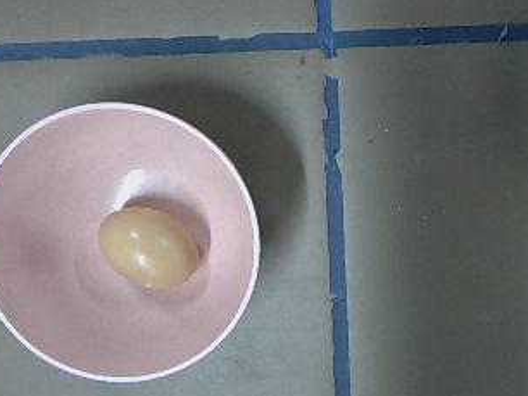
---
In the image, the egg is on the left.
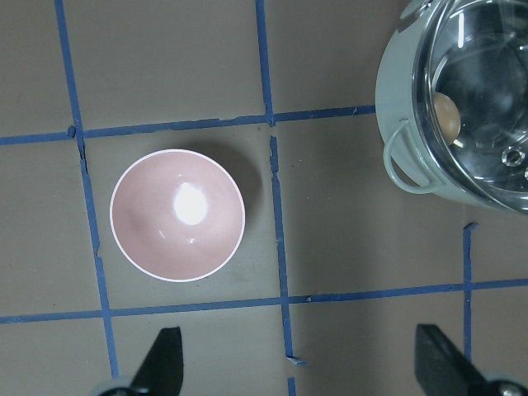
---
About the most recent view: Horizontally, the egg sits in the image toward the right.
